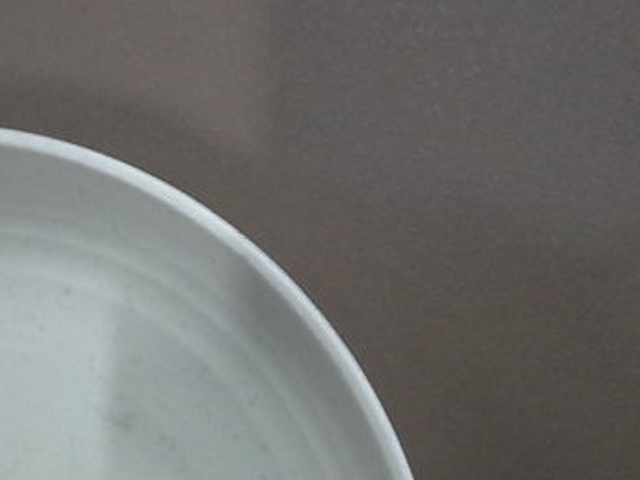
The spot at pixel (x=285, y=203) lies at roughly 0.179 m from the camera.
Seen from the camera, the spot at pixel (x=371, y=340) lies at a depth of 0.177 m.
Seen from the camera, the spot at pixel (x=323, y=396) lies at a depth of 0.164 m.
